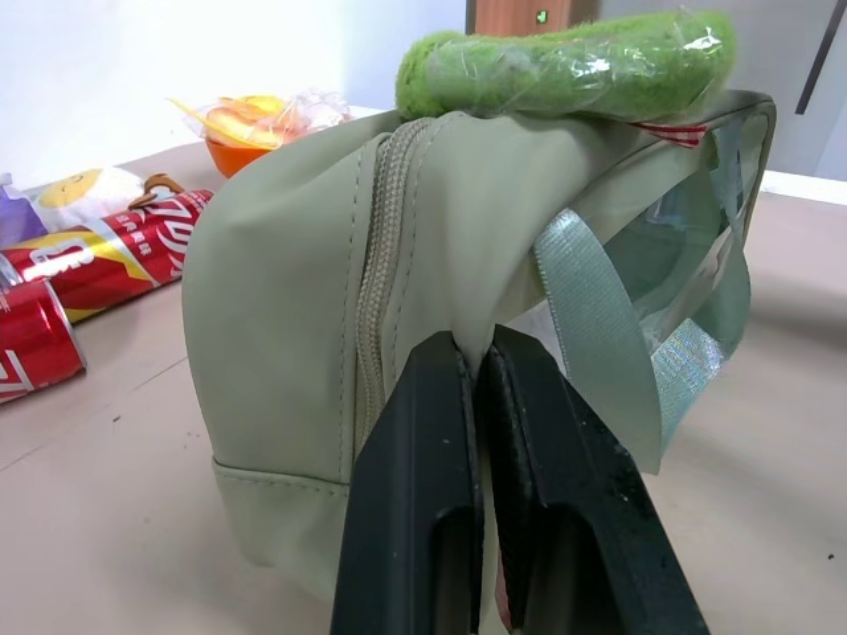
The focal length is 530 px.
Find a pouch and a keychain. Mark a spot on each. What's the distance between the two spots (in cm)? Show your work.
Pouch: pixel (291, 265), depth: about 11.3 cm
Keychain: pixel (569, 60), depth: about 11.0 cm
Difference in the image plane: about 7.3 cm
Depth difference = 11.3 - 11.0 = 0.3 cm
Straight-line distance = sqrt(difference in the image plane^2 + depth difference^2) = sqrt(7.3^2 + 0.3^2) = 7.3 cm
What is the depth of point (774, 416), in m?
0.26
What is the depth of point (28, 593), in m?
0.18
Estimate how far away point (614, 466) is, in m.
0.06
